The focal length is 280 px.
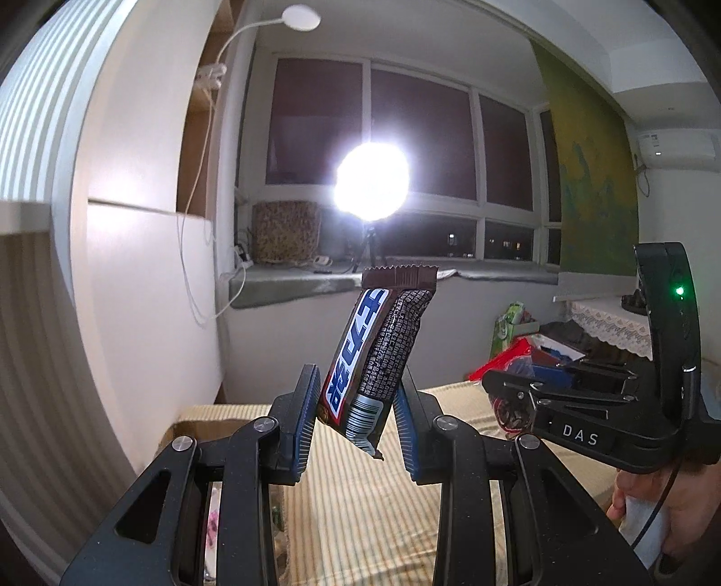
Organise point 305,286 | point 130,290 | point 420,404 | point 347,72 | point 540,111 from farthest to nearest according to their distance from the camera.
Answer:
point 540,111 > point 347,72 > point 305,286 > point 130,290 > point 420,404

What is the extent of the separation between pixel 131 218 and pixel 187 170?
19.95 inches

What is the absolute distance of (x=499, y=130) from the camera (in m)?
1.691

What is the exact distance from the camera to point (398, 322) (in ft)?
0.310

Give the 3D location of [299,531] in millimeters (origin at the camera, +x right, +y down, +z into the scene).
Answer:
(-63, 263, 229)

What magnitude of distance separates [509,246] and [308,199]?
1547 millimetres

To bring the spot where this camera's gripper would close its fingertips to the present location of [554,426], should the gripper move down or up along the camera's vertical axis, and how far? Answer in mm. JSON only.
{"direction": "down", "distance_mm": 25}

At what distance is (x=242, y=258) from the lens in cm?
116.0

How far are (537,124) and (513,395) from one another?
270.8cm

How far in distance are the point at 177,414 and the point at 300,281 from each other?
0.547 metres

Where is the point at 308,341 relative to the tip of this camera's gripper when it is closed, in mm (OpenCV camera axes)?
(-154, 103, 777)

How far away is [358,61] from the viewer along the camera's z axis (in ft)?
4.467

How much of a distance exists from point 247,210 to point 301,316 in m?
0.872

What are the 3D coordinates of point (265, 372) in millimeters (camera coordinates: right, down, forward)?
(-307, 248, 894)

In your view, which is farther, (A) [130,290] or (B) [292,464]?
(A) [130,290]

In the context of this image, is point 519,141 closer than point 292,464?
No

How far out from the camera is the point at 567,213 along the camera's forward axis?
1.010 meters

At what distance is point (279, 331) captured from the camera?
2.879ft

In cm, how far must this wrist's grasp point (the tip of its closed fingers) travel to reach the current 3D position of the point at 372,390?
3.7

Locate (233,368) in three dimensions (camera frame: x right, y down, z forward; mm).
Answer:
(-417, 233, 864)

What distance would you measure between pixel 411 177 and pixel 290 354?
1.342 metres

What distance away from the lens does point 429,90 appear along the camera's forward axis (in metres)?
1.530

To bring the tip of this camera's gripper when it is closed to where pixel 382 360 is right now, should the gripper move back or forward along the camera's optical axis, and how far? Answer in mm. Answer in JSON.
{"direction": "back", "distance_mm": 36}

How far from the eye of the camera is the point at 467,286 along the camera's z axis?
1013 millimetres

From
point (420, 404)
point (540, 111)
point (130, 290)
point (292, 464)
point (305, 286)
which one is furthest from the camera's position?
point (540, 111)

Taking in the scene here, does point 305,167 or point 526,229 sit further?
point 526,229

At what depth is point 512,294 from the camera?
1081 mm
